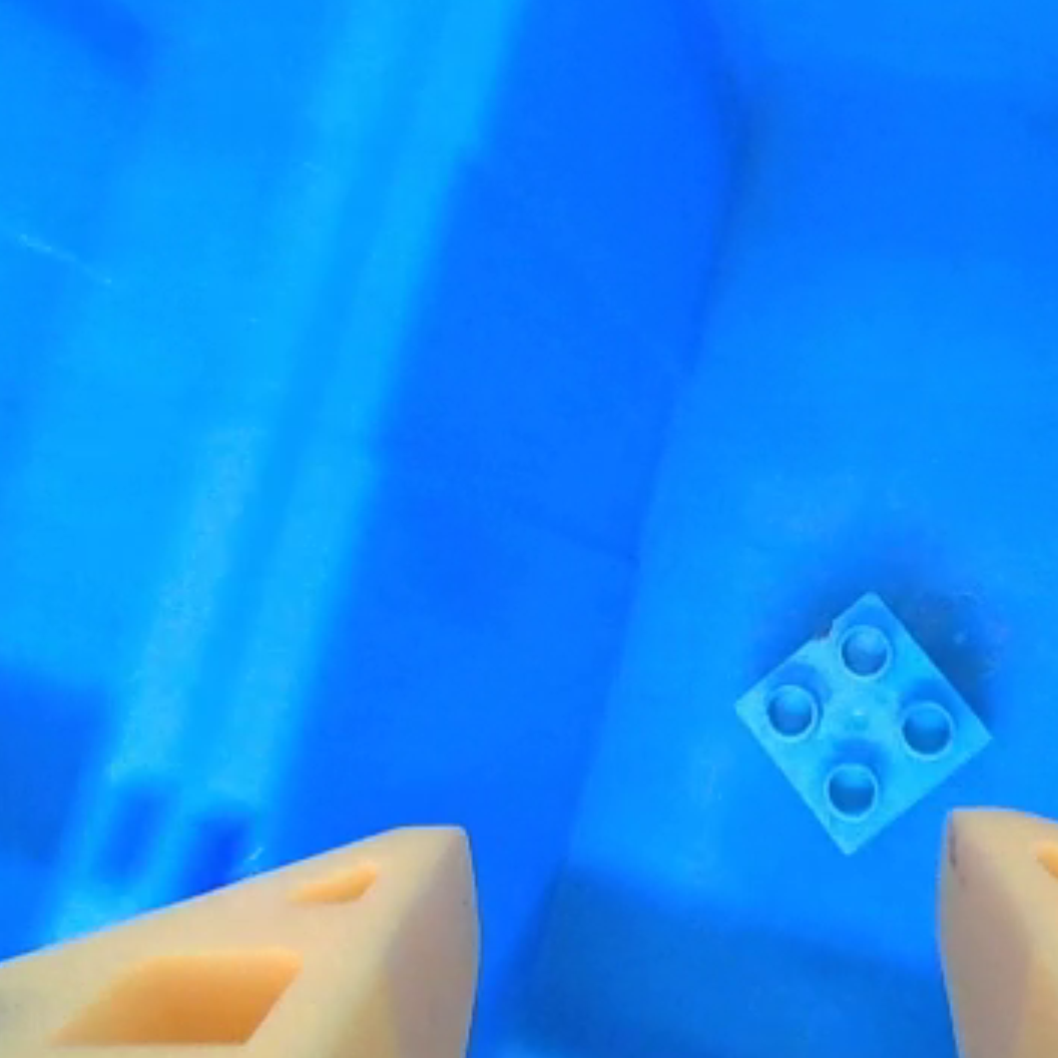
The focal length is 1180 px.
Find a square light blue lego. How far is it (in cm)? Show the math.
Position in the image: (858, 719)
Endpoints: (801, 650), (920, 797)
Apparent size = √((920 − 801)² + (797 − 650)²) = 189 px
Real size ≈ 3.1 cm
Distance = focal length × real size ÷ apparent size = 1180 × 3.1 ÷ 189 = 19.4 cm
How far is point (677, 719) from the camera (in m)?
0.224
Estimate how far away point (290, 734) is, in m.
0.127
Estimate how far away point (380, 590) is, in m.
0.139
